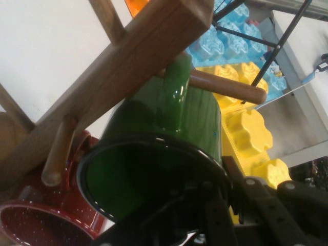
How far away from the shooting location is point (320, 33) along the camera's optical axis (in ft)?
5.426

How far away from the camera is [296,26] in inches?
56.89

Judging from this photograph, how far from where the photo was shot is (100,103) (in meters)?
0.190

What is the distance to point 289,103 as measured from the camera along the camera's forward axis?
2.515 metres

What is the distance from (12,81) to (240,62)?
32.73 inches

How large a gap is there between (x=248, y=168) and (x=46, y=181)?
780 millimetres

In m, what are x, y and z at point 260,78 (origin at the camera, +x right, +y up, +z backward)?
(0.303, 0.141, -0.984)

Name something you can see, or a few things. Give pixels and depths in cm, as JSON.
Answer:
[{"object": "wooden rack", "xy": [127, 66], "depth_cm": 16.3}]

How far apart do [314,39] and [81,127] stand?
63.25 inches

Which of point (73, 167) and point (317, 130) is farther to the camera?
point (317, 130)

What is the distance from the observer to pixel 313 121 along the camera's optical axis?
1.286 meters

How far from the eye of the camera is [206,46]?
3.098 feet

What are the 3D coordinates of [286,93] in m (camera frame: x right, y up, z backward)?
(0.504, 0.121, -1.294)

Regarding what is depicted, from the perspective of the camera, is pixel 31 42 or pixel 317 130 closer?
pixel 31 42

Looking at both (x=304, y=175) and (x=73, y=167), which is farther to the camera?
(x=304, y=175)

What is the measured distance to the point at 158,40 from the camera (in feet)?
0.480

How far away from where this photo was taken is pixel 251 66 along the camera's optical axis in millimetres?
1102

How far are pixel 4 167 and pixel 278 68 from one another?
3.847ft
